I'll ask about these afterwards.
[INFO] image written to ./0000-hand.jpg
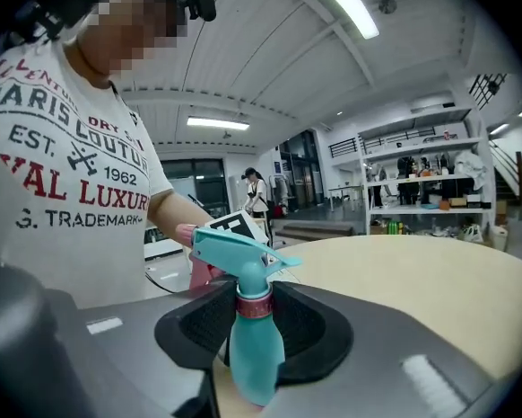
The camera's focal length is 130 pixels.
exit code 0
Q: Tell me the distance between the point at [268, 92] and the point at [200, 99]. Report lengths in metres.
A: Roughly 1.16 m.
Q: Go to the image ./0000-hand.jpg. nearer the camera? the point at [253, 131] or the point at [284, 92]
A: The point at [284, 92].
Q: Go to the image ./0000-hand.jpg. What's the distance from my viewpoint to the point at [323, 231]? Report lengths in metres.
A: Roughly 2.76 m.
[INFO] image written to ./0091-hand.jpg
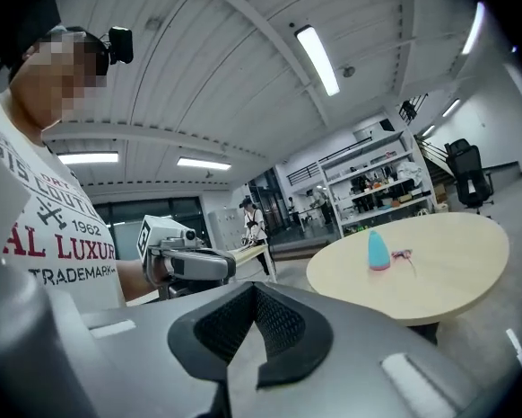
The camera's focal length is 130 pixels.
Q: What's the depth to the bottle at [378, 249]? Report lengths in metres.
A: Roughly 0.41 m.
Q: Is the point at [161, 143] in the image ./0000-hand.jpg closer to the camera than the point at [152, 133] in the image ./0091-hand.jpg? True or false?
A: False.
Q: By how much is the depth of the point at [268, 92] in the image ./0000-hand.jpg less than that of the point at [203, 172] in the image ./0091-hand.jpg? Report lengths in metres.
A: 1.51 m.
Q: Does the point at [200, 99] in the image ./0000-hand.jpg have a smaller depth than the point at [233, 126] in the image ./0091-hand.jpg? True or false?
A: True.
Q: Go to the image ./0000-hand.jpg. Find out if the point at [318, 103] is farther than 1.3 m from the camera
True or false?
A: True.
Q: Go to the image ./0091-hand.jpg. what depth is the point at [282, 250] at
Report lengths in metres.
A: Roughly 3.57 m.
